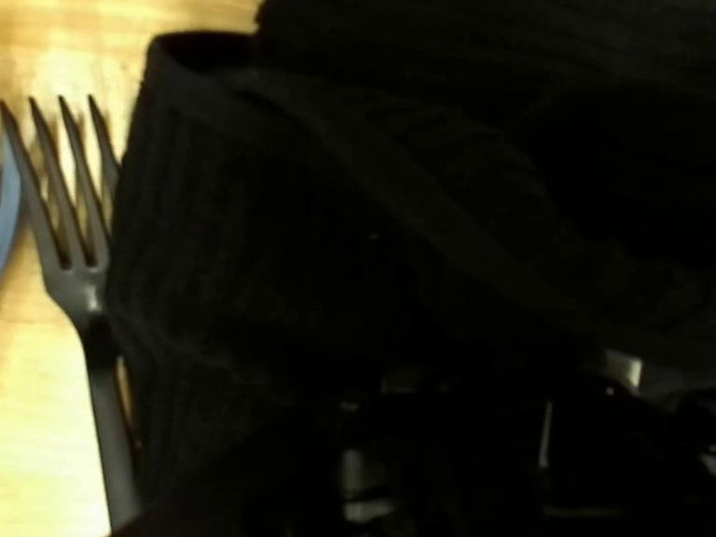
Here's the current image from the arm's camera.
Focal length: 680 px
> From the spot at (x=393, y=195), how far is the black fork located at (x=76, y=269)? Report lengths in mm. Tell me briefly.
Just about 85 mm.
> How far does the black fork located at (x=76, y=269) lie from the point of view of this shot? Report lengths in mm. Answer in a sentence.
I'd say 170 mm.
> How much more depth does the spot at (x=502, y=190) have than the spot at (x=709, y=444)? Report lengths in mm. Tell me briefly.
Estimated 24 mm.
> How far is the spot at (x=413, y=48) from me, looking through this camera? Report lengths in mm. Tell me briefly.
About 163 mm.
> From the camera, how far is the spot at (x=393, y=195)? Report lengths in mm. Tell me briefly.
136 mm, roughly.
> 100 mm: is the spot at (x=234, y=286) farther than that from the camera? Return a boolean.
True
